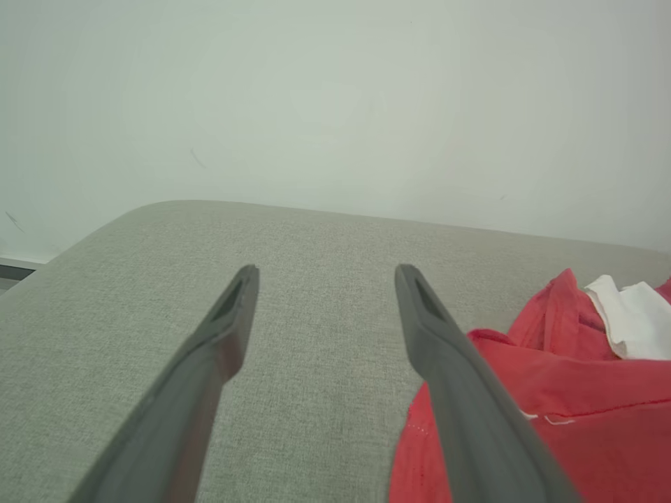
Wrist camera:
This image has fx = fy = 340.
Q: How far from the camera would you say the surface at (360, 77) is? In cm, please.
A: 57
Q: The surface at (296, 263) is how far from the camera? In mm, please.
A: 339
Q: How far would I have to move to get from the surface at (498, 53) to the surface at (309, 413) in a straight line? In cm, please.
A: 61
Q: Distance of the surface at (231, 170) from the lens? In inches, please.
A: 25
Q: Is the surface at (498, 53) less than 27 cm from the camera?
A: no
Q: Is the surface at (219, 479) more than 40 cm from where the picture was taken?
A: no
